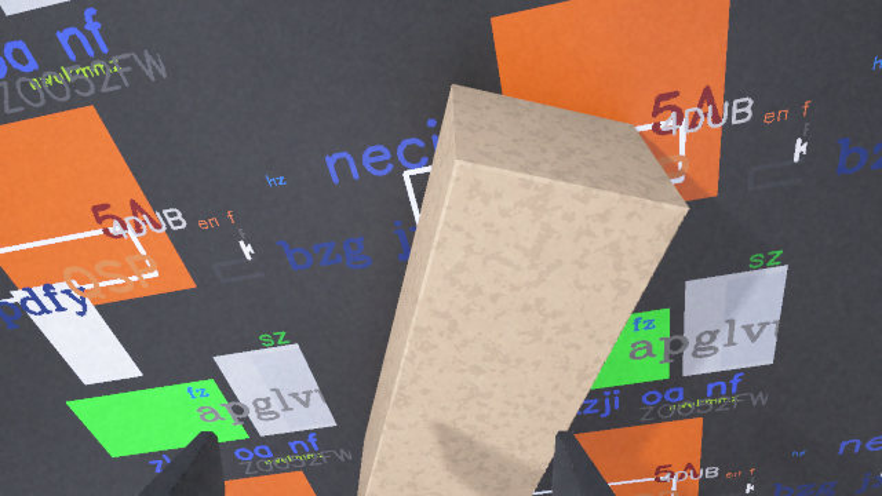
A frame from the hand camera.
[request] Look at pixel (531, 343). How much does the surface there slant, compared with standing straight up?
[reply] 90 deg
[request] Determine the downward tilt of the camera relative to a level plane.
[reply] 55 deg
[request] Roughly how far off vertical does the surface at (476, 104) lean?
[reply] 0 deg
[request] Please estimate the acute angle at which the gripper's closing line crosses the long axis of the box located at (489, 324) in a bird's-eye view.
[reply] 77 deg
